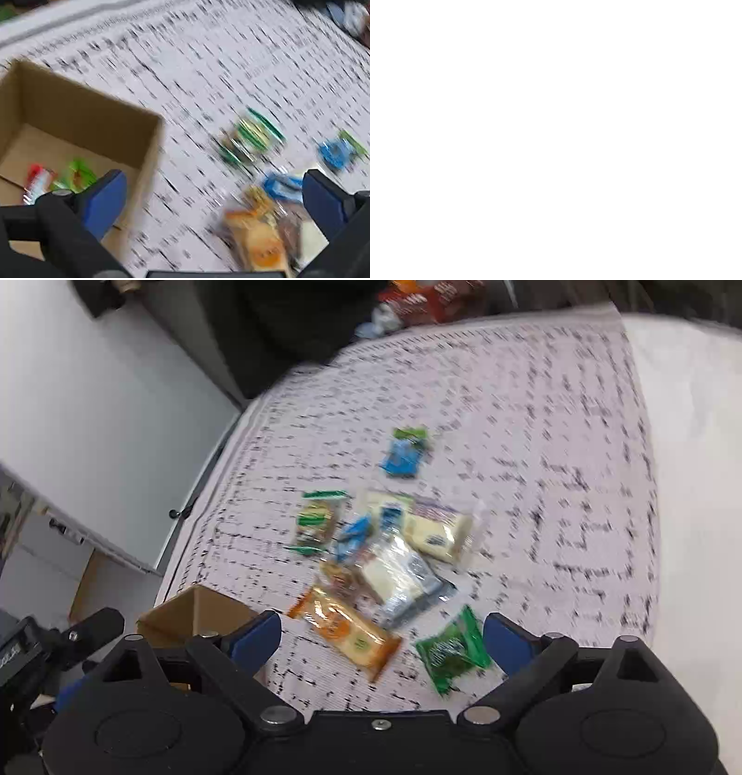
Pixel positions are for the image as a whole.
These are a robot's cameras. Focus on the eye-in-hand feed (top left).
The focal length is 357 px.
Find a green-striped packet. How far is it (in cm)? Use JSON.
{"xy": [250, 137], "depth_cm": 40.6}
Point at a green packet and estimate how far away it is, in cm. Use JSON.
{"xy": [79, 172], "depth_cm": 29.2}
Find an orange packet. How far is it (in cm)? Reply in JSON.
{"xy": [259, 243], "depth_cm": 29.5}
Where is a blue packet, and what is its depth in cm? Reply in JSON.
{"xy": [281, 185], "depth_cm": 36.4}
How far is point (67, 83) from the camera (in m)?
0.289
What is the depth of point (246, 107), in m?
0.463
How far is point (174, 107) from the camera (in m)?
0.425
